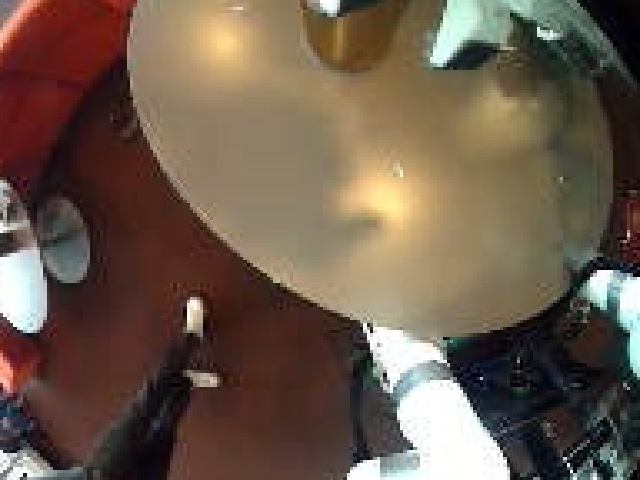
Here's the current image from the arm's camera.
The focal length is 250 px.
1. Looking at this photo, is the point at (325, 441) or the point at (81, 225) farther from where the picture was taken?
the point at (325, 441)
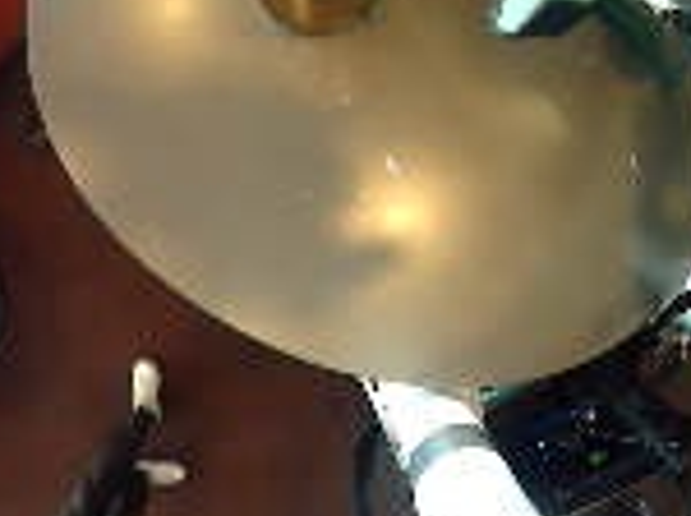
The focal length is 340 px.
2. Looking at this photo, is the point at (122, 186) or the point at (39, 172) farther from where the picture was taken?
the point at (39, 172)
